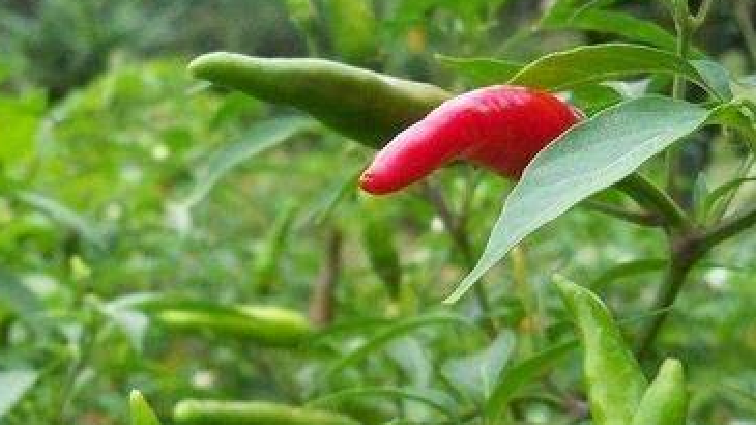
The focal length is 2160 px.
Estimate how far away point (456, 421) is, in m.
0.46
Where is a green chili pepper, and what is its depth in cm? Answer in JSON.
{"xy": [328, 92], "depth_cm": 40.5}
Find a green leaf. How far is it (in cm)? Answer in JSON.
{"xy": [585, 168], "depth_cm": 35.0}
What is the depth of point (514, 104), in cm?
39.0
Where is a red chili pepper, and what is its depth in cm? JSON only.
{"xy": [473, 135], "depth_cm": 38.4}
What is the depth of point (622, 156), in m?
0.35
